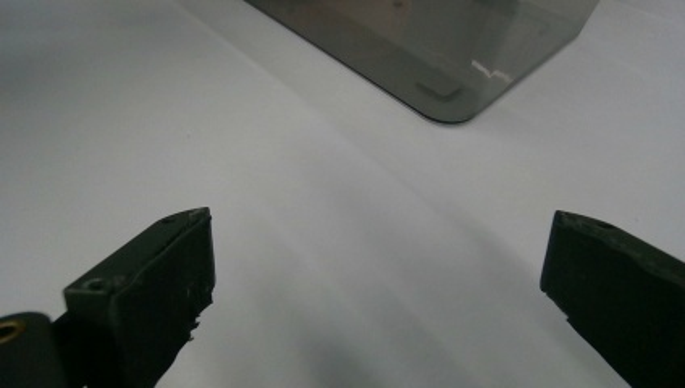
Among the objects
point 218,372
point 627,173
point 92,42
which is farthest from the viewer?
point 92,42

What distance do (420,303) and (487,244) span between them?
4.1 cm

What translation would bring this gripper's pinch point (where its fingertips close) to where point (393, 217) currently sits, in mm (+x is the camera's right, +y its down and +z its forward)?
(15, 4, 49)

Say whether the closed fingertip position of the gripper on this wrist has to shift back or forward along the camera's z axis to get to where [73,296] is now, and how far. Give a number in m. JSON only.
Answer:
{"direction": "back", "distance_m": 0.057}

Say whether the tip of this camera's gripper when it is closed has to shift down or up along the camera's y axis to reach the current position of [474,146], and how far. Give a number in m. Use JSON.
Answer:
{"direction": "up", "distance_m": 0.032}

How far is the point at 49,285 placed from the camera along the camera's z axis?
0.472 ft

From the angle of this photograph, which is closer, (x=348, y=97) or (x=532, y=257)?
(x=532, y=257)

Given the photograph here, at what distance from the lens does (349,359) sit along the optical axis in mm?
128

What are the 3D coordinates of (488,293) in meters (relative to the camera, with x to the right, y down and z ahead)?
(0.060, 0.040, 0.142)

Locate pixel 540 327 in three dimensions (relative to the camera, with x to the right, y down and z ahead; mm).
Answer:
(76, 51, 134)

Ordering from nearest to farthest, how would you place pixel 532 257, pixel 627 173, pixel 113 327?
pixel 113 327
pixel 532 257
pixel 627 173

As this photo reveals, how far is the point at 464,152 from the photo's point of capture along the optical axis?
18.4 centimetres

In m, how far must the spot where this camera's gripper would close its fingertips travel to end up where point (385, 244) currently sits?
0.046

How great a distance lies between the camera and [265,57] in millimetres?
230

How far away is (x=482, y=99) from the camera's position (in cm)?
20.6

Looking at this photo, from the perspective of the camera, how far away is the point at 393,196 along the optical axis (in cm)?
16.8

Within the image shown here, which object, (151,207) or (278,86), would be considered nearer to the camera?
(151,207)

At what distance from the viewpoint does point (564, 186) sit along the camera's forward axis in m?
0.172

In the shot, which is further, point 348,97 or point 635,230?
point 348,97

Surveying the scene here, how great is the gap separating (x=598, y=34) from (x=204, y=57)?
276 mm

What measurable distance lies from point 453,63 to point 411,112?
0.176ft

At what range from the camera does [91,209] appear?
165mm

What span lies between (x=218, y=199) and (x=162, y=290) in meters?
0.105

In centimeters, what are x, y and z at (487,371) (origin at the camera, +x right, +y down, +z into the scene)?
(5.2, 6.4, 12.6)

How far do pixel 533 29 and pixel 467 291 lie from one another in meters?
0.206

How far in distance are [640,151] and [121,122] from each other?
285mm

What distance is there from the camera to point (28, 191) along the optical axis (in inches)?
6.74
